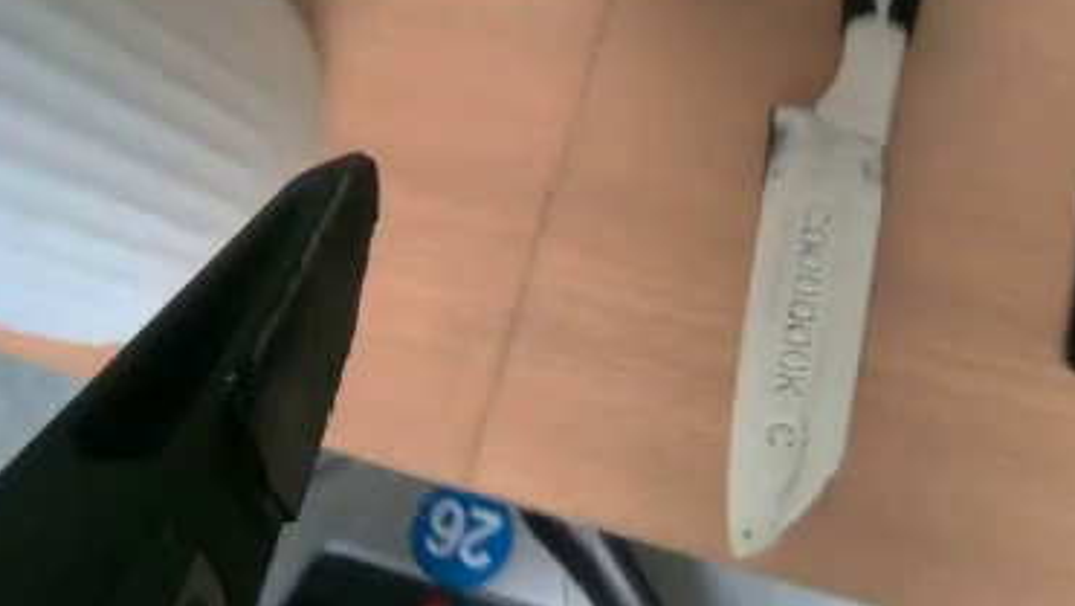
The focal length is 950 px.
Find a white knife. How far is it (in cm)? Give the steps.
Position in the image: (824, 178)
Edges: (765, 188), (879, 208)
Apparent size = sqrt((879 - 765)^2 + (208 - 188)^2) = 116 px
Real size: about 4.3 cm
Depth = focal length * real size / apparent size = 950 * 4.3 / 116 = 35.2 cm
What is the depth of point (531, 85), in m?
0.391
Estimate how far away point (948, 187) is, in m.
0.365
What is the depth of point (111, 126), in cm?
27.0
